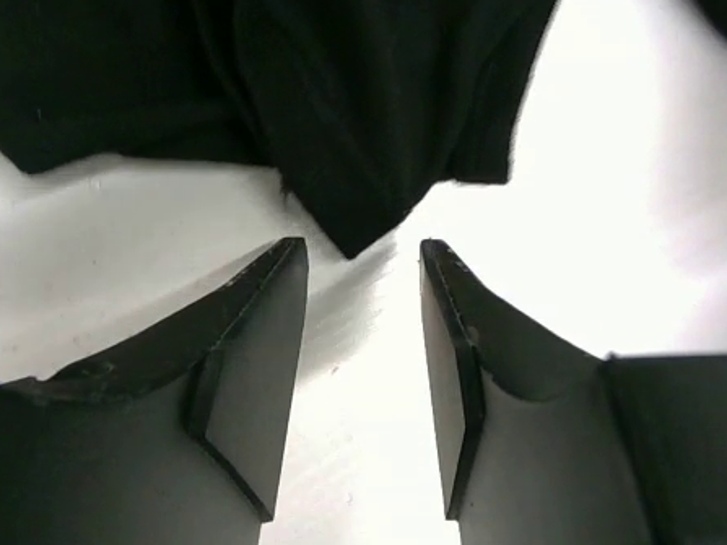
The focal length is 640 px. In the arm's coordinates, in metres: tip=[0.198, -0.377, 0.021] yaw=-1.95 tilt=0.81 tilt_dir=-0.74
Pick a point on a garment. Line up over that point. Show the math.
Garment: at (355, 210)
Going straight down, the gripper lands at: (357, 251)
Gap right in the picture ≈ -0.001 m
Gap up in the picture ≈ 0.010 m
Picture right, in the arm's axes = (cos(yaw), sin(yaw)) = (cos(-1.95), sin(-1.95)) = (-0.370, -0.929)
Picture up, in the arm's axes = (-sin(yaw), cos(yaw)) = (0.929, -0.370)
Move = gap right × picture right + gap up × picture up = -0.001 × (-0.370, -0.929) + 0.010 × (0.929, -0.370) = (0.010, -0.003) m
Goal = tip + move = (0.198, -0.377) + (0.010, -0.003) = (0.208, -0.380) m
Distance to move = √(0.010² + (-0.003)²) = 0.010 m
Lined up before the move (within 0.02 m)? 0.010 < 0.02, so yes
